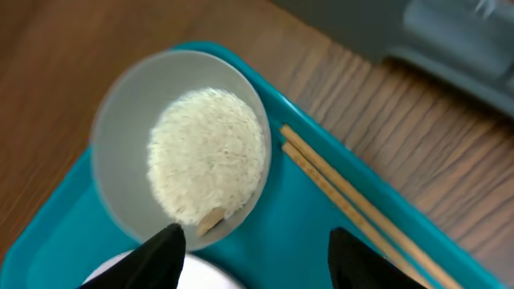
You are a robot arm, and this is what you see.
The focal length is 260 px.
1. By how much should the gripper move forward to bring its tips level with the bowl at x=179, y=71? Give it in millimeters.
About 96 millimeters, forward only.
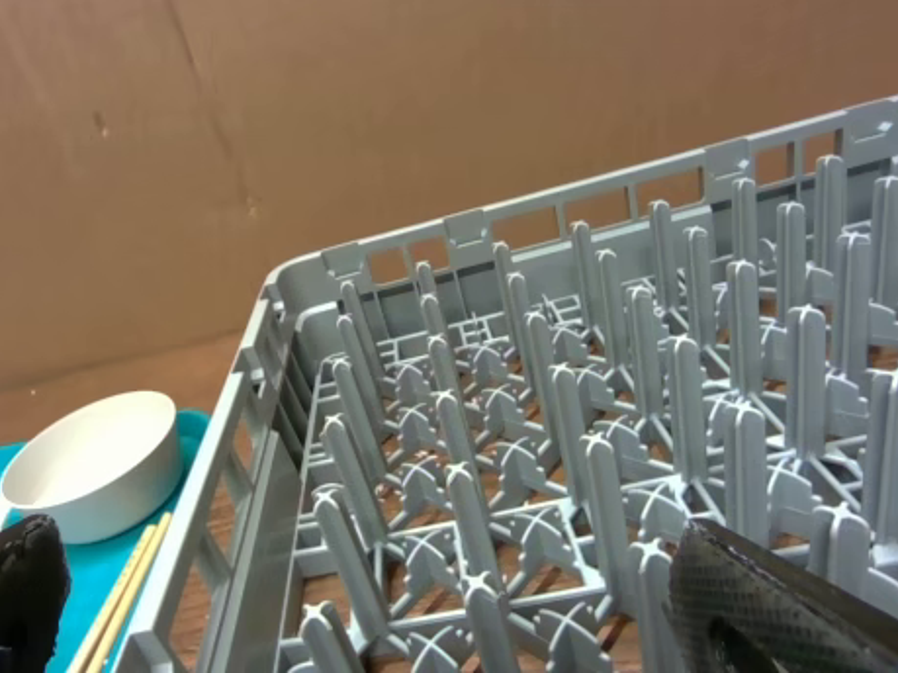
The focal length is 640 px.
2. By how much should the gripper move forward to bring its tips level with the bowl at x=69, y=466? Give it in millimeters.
About 300 millimeters, forward only.
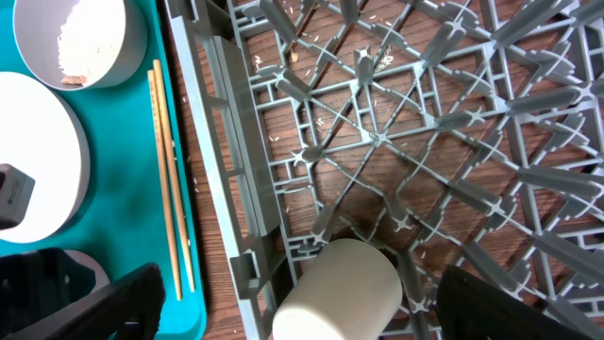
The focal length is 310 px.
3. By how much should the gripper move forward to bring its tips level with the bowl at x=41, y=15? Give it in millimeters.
About 252 millimeters, forward only.
